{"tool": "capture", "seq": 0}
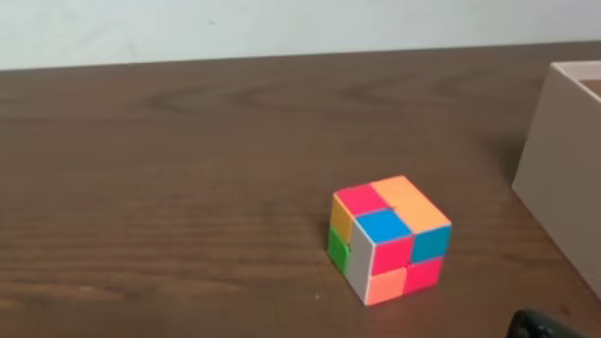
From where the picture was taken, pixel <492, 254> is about 36.3 centimetres away.
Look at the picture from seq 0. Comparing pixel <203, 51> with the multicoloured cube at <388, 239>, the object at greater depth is pixel <203, 51>.
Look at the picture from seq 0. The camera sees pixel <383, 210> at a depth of 31.5 centimetres.
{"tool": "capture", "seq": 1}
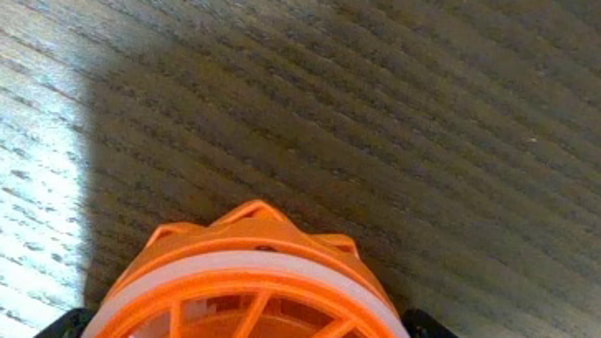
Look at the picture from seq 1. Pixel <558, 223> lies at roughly 9.6 centimetres from the camera.
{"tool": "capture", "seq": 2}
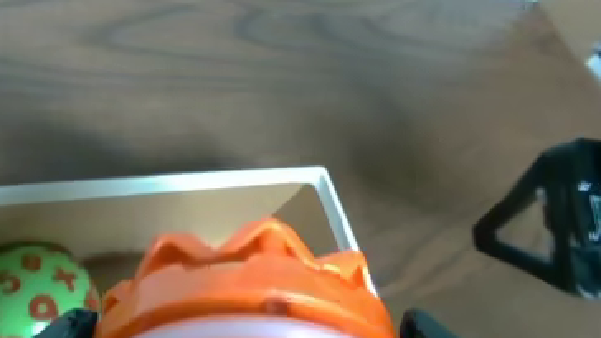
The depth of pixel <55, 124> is 33.5 centimetres.
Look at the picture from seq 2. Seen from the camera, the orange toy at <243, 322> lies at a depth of 7.2 centimetres.
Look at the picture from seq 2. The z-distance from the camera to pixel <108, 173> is 33.8 centimetres.
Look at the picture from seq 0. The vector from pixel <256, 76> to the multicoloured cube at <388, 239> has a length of 32.3 centimetres.
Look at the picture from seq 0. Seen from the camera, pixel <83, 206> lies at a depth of 37.9 centimetres.
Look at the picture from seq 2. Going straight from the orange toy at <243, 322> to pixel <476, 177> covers 49.7 centimetres.
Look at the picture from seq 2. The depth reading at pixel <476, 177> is 53.8 centimetres.
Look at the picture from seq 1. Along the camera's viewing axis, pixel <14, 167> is 8.5 centimetres out.
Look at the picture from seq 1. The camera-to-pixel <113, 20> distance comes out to 7.9 centimetres.
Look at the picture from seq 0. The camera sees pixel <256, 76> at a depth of 57.2 centimetres.
